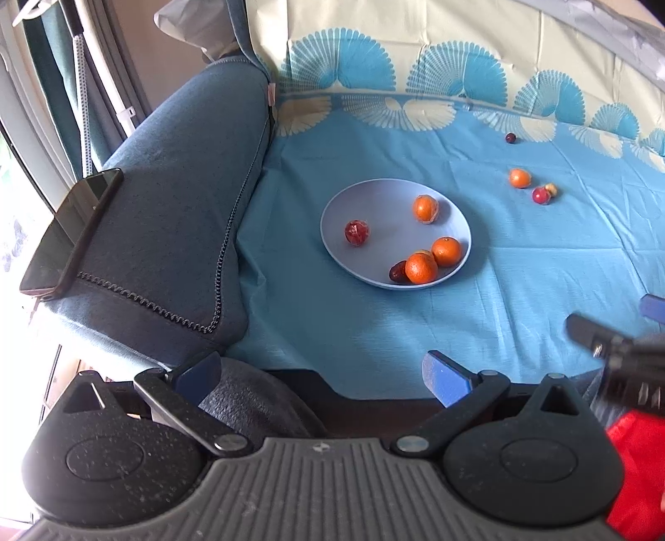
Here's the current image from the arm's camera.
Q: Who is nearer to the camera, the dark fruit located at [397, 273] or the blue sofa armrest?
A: The blue sofa armrest sits closer.
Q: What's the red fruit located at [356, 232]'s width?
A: Probably around 32 mm.
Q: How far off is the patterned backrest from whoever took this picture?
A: The patterned backrest sits about 562 mm away.
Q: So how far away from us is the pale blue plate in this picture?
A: Looks like 436 mm.
